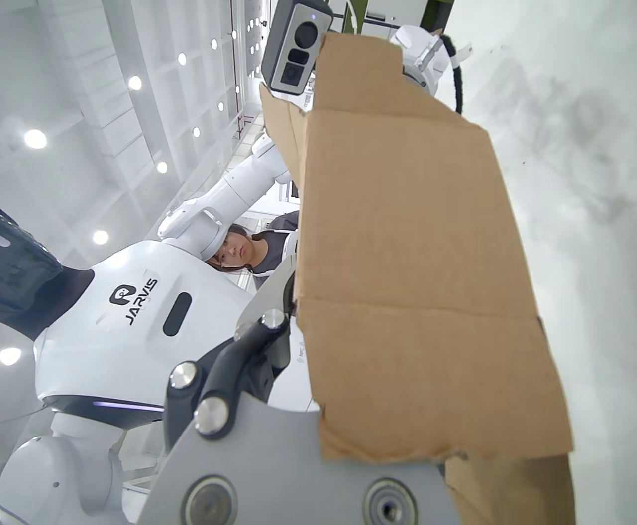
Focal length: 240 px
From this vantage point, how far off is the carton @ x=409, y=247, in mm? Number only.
72
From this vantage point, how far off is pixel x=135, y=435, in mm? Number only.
3611
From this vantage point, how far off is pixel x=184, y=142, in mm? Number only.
5332
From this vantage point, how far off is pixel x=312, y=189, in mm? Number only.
82
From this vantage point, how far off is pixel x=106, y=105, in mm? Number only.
3675
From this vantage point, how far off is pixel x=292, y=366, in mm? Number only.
422
